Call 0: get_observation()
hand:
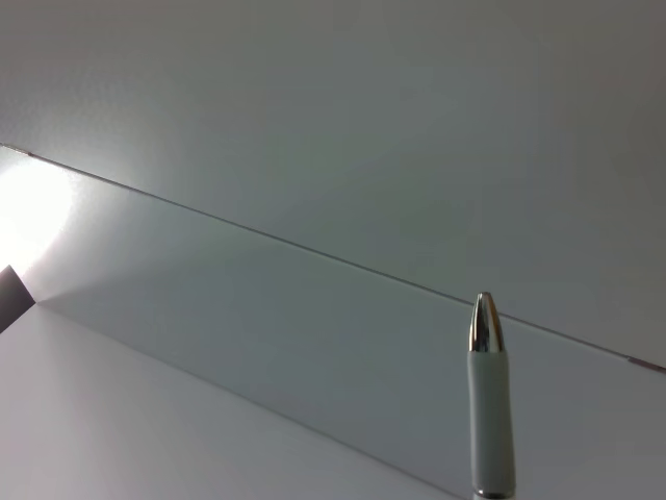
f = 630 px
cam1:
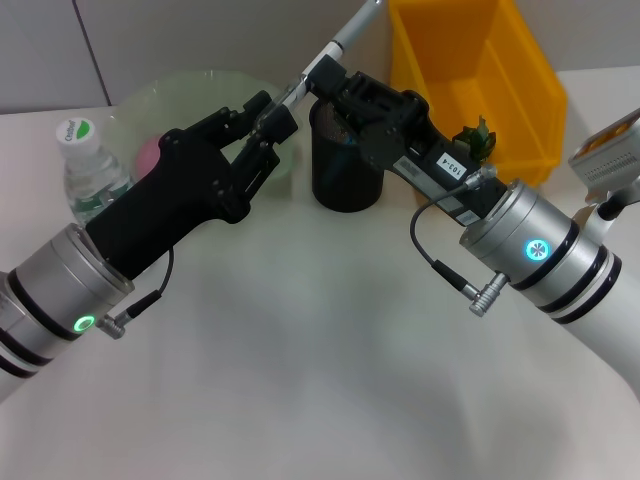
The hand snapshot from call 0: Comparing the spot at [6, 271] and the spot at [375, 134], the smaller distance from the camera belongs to the spot at [375, 134].
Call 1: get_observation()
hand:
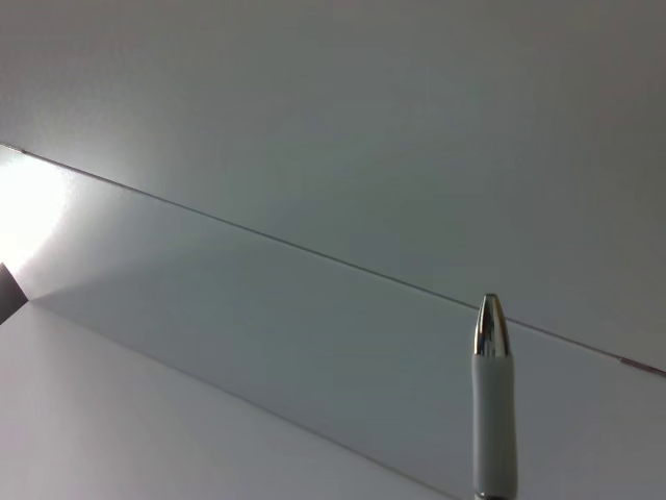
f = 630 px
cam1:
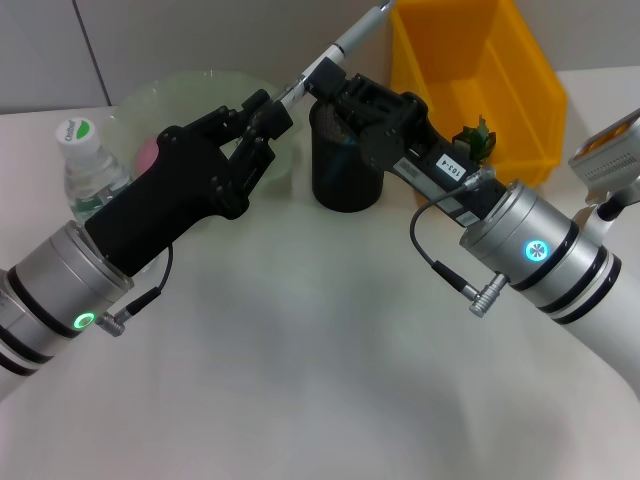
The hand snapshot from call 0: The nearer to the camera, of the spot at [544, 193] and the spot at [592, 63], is the spot at [592, 63].
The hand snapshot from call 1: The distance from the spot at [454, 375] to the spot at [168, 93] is 375 millimeters.
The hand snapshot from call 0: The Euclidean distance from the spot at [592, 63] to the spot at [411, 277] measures 249 millimeters.
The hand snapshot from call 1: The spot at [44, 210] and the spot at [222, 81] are 437 millimeters apart.
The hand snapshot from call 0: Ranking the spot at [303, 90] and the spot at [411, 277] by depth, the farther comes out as the spot at [411, 277].
